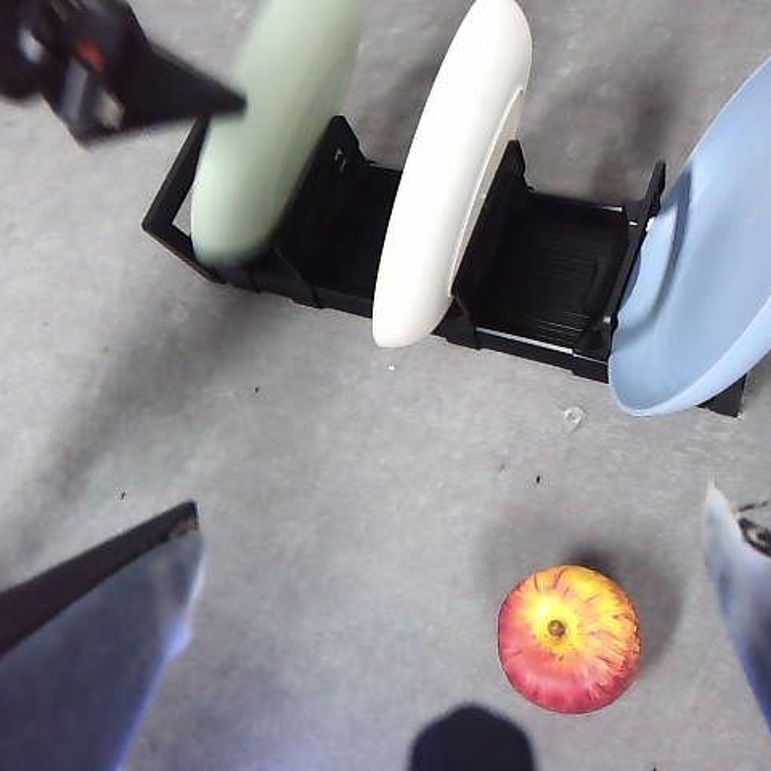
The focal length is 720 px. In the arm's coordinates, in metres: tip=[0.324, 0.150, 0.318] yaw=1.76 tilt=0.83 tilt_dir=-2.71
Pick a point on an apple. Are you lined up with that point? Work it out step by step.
Apple: pixel (571, 638)
Going straight down, the gripper lands at: (585, 640)
Error right in the image ≈ -0.007 m
Error up in the image ≈ 0.001 m
Image right, in the arm's axes = (cos(yaw), sin(yaw)) = (cos(1.76), sin(1.76)) = (-0.188, 0.982)
Image up, in the arm's axes = (-sin(yaw), cos(yaw)) = (-0.982, -0.188)
Move = error right * image right + error up * image up = -0.007 * (-0.188, 0.982) + 0.001 * (-0.982, -0.188) = (0.000, -0.007) m
Goal = tip + move = (0.324, 0.150) + (0.000, -0.007) = (0.324, 0.143) m
Distance to move = sqrt(0.000^2 + (-0.007)^2) = 0.007 m
Lined up (within 0.02 m)? 0.007 < 0.02, so yes
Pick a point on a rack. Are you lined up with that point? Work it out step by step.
Rack: pixel (529, 273)
Going straight down, the gripper lands at: (585, 640)
Error right in the image ≈ -0.026 m
Error up in the image ≈ 0.236 m
Image right, in the arm's axes = (cos(yaw), sin(yaw)) = (cos(1.76), sin(1.76)) = (-0.188, 0.982)
Image up, in the arm's axes = (-sin(yaw), cos(yaw)) = (-0.982, -0.188)
Move = error right * image right + error up * image up = -0.026 * (-0.188, 0.982) + 0.236 * (-0.982, -0.188) = (-0.227, -0.070) m
Goal = tip + move = (0.324, 0.150) + (-0.227, -0.070) = (0.097, 0.080) m
Distance to move = sqrt((-0.227)^2 + (-0.070)^2) = 0.238 m
Lined up (within 0.02 m)? 0.238 >= 0.02, so no
